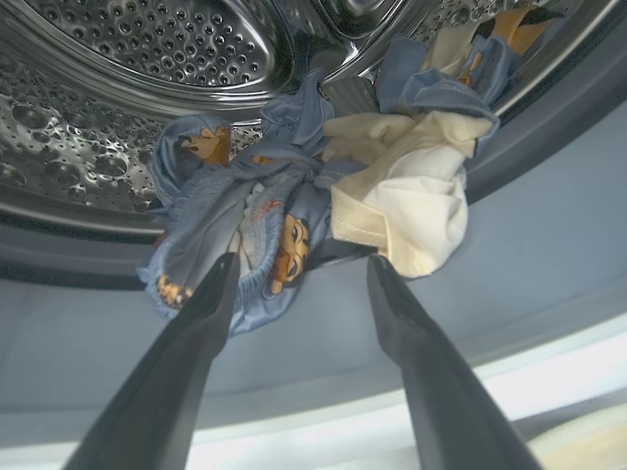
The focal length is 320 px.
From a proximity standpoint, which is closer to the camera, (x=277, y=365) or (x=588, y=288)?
(x=588, y=288)

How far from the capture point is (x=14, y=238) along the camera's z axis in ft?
0.462

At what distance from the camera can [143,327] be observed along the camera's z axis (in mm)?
151

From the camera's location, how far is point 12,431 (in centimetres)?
10.5

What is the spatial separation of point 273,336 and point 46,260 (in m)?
0.112

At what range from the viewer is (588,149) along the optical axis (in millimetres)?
121

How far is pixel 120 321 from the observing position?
148mm

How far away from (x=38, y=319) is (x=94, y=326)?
0.021m

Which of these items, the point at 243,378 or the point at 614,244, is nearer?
the point at 614,244

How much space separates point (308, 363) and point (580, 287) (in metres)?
0.107

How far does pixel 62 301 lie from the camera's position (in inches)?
5.55

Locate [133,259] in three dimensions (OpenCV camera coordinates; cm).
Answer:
(-9.8, 1.3, 17.3)

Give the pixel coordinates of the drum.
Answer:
(159, 46)

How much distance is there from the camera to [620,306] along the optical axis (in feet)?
0.319

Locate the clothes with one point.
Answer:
(237, 196)

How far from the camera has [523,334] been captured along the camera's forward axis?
11.4 cm

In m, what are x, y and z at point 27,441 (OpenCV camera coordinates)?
(-0.099, 0.072, 0.106)
